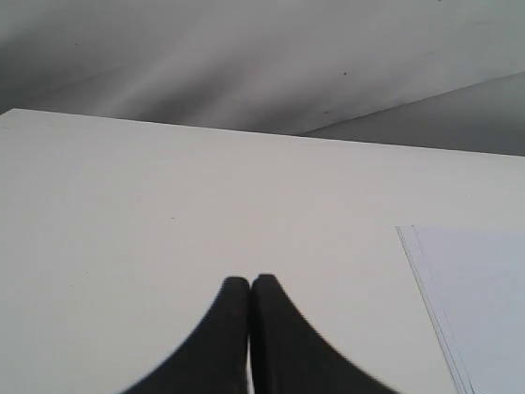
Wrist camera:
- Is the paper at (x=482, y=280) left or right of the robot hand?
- Right
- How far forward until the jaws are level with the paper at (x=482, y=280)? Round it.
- 27 cm
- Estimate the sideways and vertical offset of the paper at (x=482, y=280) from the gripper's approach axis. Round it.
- Right 21 cm / down 14 cm
